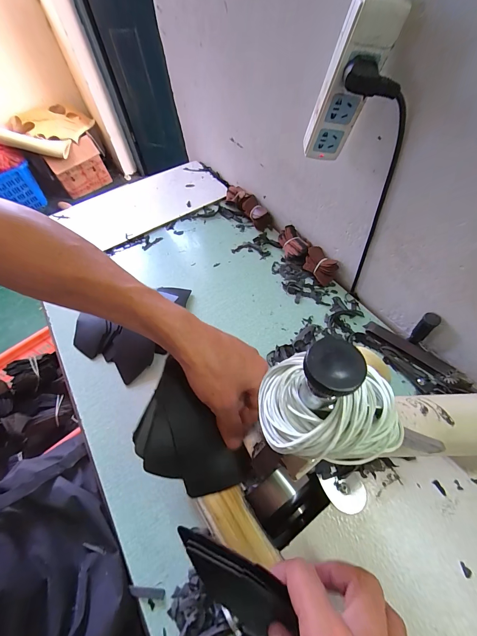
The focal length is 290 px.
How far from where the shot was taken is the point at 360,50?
31.5 centimetres

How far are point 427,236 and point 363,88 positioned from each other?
0.686 ft

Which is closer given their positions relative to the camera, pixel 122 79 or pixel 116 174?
pixel 122 79

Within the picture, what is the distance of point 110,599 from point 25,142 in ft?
8.500

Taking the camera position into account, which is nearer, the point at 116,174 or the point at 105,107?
the point at 105,107

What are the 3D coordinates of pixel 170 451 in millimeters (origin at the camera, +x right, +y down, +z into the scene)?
(-64, 125, 268)

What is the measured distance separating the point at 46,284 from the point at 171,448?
0.182 metres

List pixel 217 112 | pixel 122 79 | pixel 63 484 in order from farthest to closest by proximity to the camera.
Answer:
1. pixel 122 79
2. pixel 217 112
3. pixel 63 484

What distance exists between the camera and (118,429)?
0.463m

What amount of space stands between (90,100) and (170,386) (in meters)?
2.635

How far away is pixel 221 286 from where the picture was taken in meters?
0.620

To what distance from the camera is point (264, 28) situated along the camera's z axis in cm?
59.2

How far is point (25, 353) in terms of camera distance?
44.24 inches

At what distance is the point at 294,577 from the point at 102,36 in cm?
251.8

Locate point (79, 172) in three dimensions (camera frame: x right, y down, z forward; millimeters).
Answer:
(-1180, -1082, 2128)

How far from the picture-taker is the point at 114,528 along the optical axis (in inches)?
15.22

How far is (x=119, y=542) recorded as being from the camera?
0.378 meters

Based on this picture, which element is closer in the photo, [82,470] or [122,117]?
[82,470]

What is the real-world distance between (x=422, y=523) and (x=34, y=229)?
0.423m

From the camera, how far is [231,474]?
27.9 cm

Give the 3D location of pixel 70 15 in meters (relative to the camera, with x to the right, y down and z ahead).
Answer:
(-1.027, -1.850, 1.749)

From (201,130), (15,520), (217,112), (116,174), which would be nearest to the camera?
(15,520)

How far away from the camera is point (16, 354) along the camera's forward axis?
3.646ft
